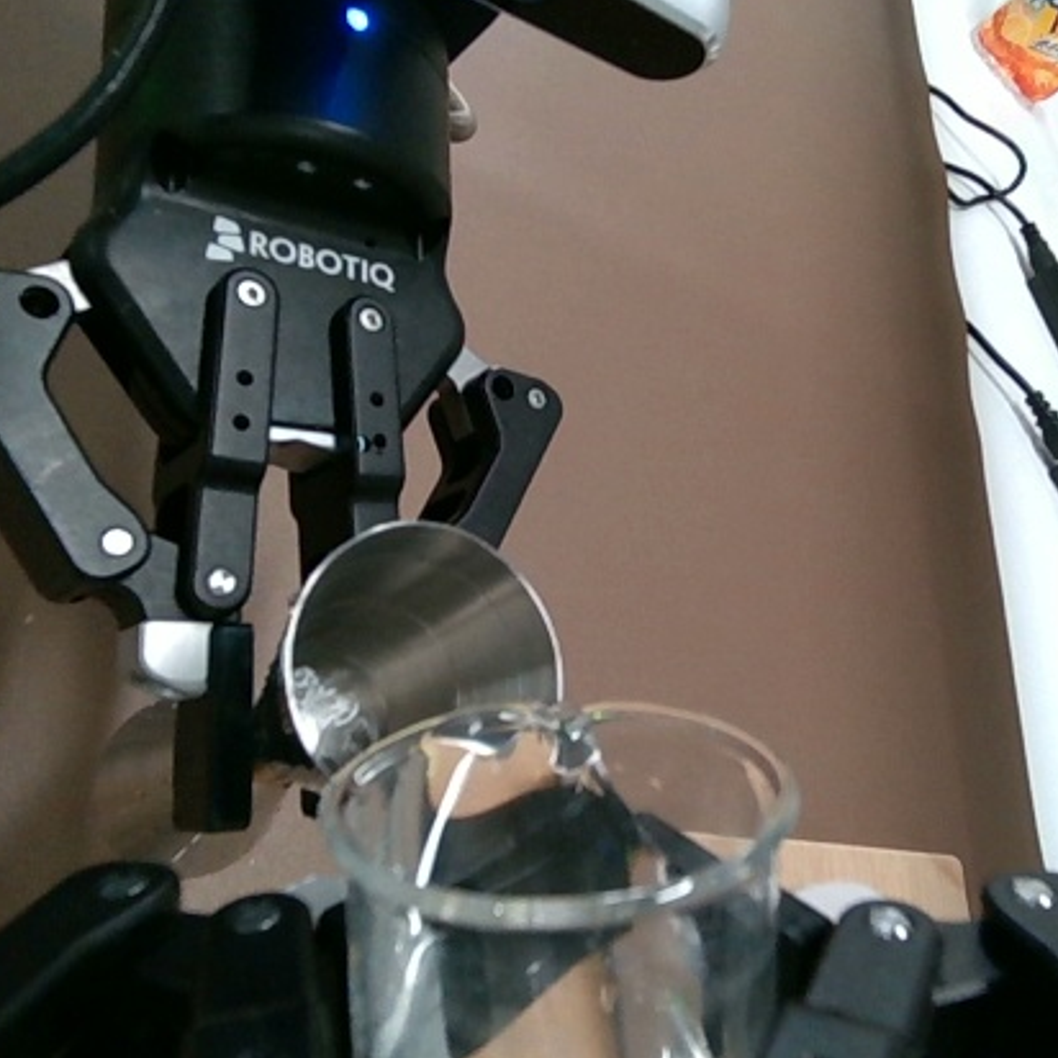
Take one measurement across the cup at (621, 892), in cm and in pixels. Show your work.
Real size ≈ 4.4 cm
Edge pixels: (347, 892), (776, 892)
Size in pixels = 776 − 347 = 429 px
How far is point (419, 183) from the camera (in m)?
0.196
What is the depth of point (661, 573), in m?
0.439
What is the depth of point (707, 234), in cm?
55.8
